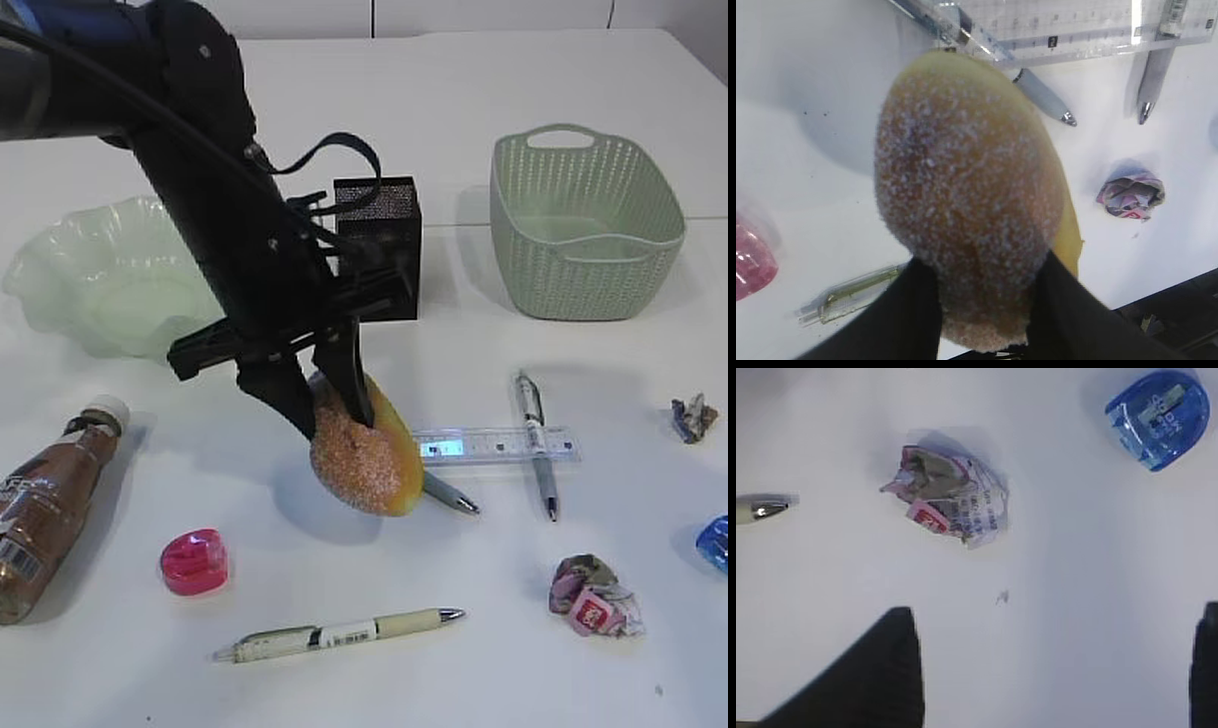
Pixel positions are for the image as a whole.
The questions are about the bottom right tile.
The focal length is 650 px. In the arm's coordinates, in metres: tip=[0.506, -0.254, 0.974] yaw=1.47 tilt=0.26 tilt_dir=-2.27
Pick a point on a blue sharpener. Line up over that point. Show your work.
Blue sharpener: pixel (1160, 416)
Where the gripper would land: (1127, 441)
Offset right in the picture ≈ 0.014 m
Offset up in the picture ≈ 0.010 m
Picture right, in the arm's axes = (cos(yaw), sin(yaw)) = (cos(1.47), sin(1.47)) = (0.101, 0.995)
Picture up, in the arm's axes = (-sin(yaw), cos(yaw)) = (-0.995, 0.101)
Move = offset right · picture right + offset up · picture up = 0.014 · (0.101, 0.995) + 0.010 · (-0.995, 0.101) = (-0.009, 0.015) m
Target = tip + move = (0.506, -0.254) + (-0.009, 0.015) = (0.497, -0.239) m
Distance to move = √((-0.009)² + 0.015²) = 0.017 m
Lined up before moving (within 0.02 m)? 0.017 < 0.02, so yes
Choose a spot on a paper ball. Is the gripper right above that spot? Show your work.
Paper ball: pixel (947, 493)
Where the gripper would land: (1127, 441)
Offset right in the picture ≈ -0.079 m
Offset up in the picture ≈ -0.026 m
Picture right, in the arm's axes = (cos(yaw), sin(yaw)) = (cos(1.47), sin(1.47)) = (0.101, 0.995)
Picture up, in the arm's axes = (-sin(yaw), cos(yaw)) = (-0.995, 0.101)
Move = offset right · picture right + offset up · picture up = -0.079 · (0.101, 0.995) + (-0.026) · (-0.995, 0.101) = (0.018, -0.081) m
Target = tip + move = (0.506, -0.254) + (0.018, -0.081) = (0.524, -0.335) m
Distance to move = √(0.018² + (-0.081)²) = 0.083 m
Lined up (within 0.02 m)? 0.083 ≥ 0.02, so no
